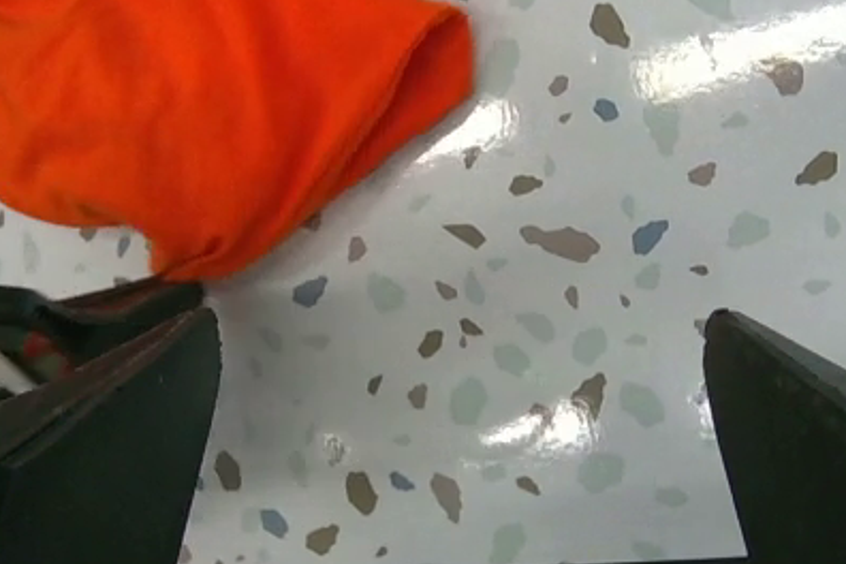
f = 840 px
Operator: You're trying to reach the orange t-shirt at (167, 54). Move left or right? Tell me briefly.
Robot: The orange t-shirt at (167, 54) is positioned to the gripper's left.
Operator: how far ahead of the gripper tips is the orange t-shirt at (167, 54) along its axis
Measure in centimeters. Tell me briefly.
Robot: The approach depth from the fingertips to the orange t-shirt at (167, 54) is about 18.9 cm.
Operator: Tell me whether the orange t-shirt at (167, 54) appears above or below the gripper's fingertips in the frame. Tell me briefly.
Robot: The orange t-shirt at (167, 54) appears above the gripper's fingertips in the frame.
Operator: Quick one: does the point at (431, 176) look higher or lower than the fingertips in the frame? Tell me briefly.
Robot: In the frame, the point at (431, 176) appears higher than the fingertips.
